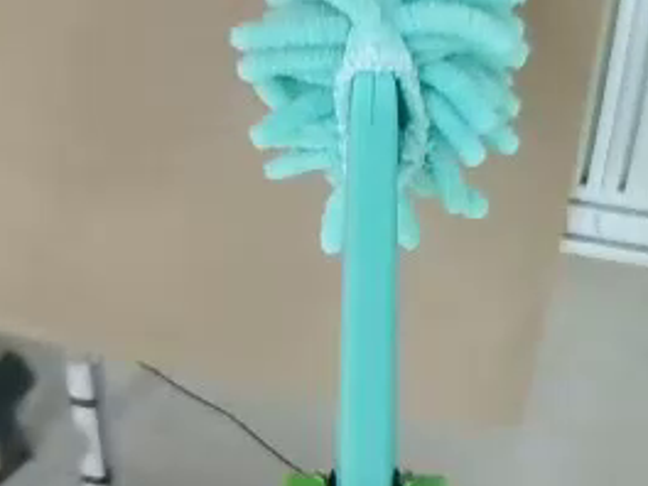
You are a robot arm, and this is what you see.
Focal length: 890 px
The distance from the camera to the point at (123, 72) is fifty-seven centimetres.
Behind the point at (460, 246), at a greater camera distance, sits the point at (641, 281), by ninety centimetres.
From where the picture was taken, the point at (38, 160) is about sixty-two centimetres away.
The estimated depth of the point at (450, 229) from the camera is fifty-six centimetres.
